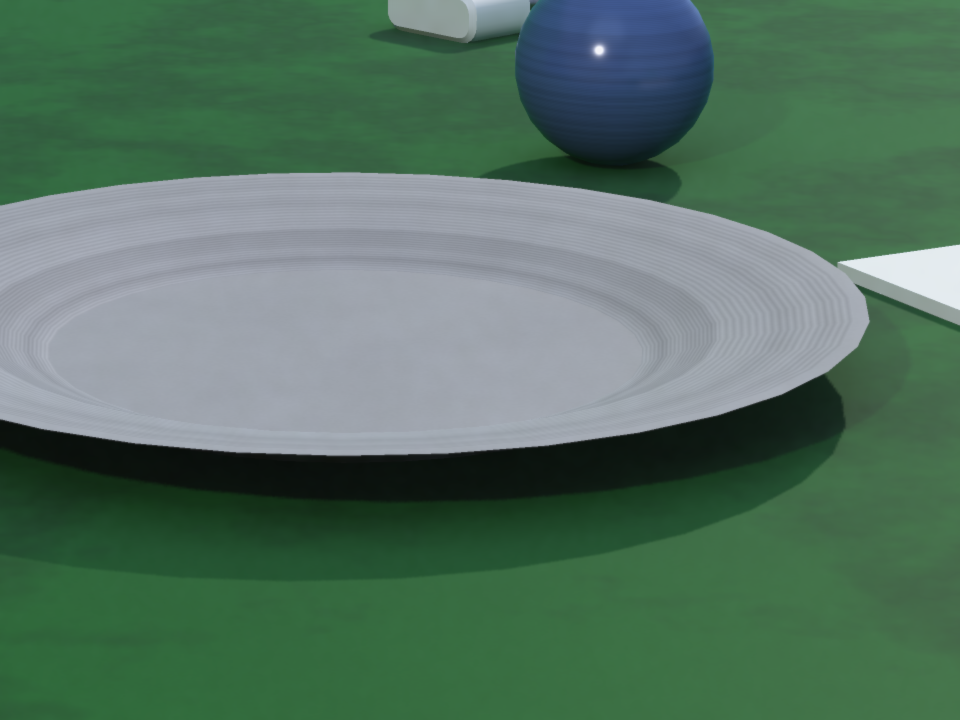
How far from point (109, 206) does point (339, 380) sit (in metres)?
0.12

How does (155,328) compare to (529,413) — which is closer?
(529,413)

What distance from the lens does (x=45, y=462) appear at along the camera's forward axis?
24.99 inches

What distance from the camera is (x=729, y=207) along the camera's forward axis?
0.83 metres

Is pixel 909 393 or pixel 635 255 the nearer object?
pixel 909 393

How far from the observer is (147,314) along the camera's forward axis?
718 millimetres

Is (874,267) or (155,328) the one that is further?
(874,267)

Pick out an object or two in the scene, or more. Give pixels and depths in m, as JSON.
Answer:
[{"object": "ball", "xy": [614, 75], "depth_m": 0.844}]

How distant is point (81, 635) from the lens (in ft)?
1.80

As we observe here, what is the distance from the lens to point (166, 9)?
1.07 m

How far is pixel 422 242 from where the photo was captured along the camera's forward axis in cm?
76.3

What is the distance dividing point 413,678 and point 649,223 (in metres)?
0.24

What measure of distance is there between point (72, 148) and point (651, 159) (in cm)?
15.0

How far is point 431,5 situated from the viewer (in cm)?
102.8

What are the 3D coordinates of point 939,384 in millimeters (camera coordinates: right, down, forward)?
(94, 5, 691)

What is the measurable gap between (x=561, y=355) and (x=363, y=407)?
54 millimetres

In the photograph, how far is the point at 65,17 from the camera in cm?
105.5

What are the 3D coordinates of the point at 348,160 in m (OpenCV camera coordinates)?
(-0.034, -0.051, 0.874)
